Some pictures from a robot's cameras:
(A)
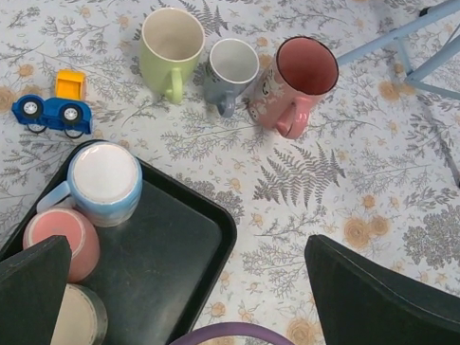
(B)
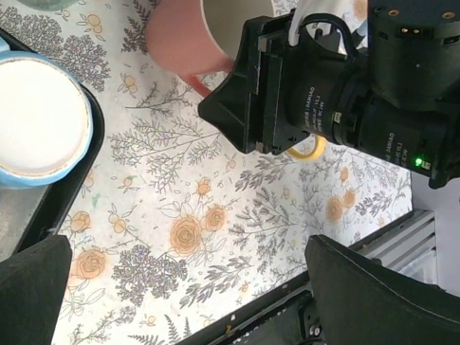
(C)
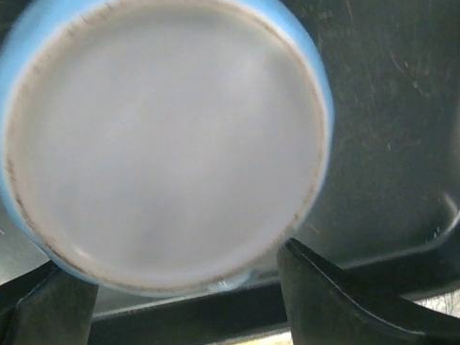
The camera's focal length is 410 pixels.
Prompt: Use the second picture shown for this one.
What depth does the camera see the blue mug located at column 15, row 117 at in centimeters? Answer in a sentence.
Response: Measured from the camera, the blue mug located at column 15, row 117 is 23.7 centimetres away.

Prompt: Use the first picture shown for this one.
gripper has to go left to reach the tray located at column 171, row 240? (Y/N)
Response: Y

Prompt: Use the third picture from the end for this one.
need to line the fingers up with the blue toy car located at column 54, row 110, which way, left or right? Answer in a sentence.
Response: Aligning the TCP with the blue toy car located at column 54, row 110 requires a shift to the left.

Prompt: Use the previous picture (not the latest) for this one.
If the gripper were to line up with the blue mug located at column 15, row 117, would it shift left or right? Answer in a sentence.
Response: To reach the blue mug located at column 15, row 117, the hand has to go left.

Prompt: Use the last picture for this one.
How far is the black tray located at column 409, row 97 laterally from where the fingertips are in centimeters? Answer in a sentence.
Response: The left-right offset of the black tray located at column 409, row 97 with respect to the end effector is 10.4 centimetres to the right.

